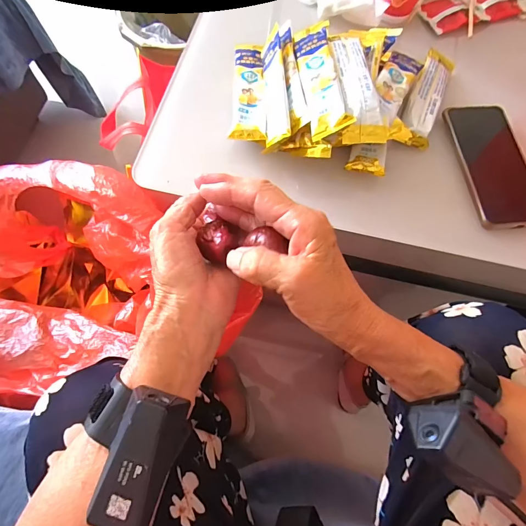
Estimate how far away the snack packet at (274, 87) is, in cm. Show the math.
Opposite edges: (274, 26), (277, 146)
Physical size ≈ 13.8 cm
Apparent size = √((277 - 274)² + (146 - 26)²) = 120 px
Focal length ≈ 330 px
Depth = focal length · physical size / apparent size = 330 · 13.8 / 120 = 38.0 cm
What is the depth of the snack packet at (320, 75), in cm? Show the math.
Opposite edges: (305, 29), (335, 133)
Physical size ≈ 11.9 cm
Apparent size = √((335 - 305)² + (133 - 29)²) = 108 px
Depth = focal length · physical size / apparent size = 330 · 11.9 / 108 = 36.4 cm
